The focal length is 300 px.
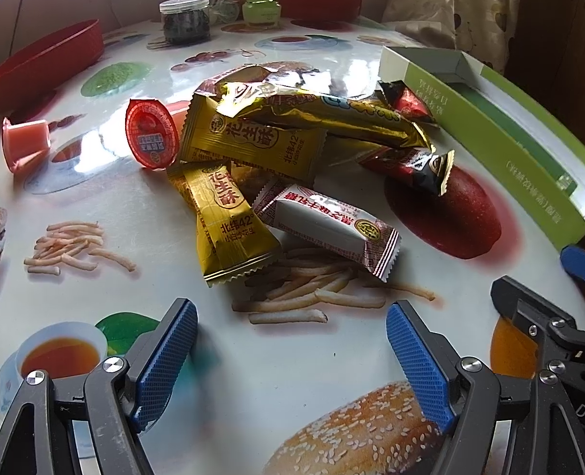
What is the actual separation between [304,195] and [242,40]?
302mm

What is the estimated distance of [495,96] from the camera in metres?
0.267

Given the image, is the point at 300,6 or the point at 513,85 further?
the point at 300,6

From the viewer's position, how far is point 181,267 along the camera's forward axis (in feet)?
0.441

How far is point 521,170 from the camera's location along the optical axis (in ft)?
0.535

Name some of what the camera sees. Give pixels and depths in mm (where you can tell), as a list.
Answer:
- pink jelly cup (24, 141)
- long gold wrapper (331, 115): 154 mm
- gold packet (229, 221): 128 mm
- white-and-red packet (331, 228): 130 mm
- red-lidded jelly cup (152, 134): 151 mm
- dark red-and-black packet (418, 170): 154 mm

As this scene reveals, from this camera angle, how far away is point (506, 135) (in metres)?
0.164

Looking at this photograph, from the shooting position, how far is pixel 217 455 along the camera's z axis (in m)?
0.088

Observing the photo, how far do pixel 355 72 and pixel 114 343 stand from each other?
308 mm

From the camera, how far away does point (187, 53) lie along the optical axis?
0.288 metres

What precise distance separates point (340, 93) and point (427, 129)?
0.082 m

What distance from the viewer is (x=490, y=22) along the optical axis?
47.2cm

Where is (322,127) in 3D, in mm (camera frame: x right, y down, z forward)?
(17, -60, 154)

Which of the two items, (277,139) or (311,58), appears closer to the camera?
(277,139)

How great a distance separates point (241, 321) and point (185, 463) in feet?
0.218

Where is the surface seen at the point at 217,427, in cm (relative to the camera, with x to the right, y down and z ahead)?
(-2.9, 7.3, 9.5)

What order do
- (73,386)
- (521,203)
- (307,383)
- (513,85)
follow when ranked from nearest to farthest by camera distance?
(73,386) → (307,383) → (521,203) → (513,85)

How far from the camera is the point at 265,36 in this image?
1.074ft
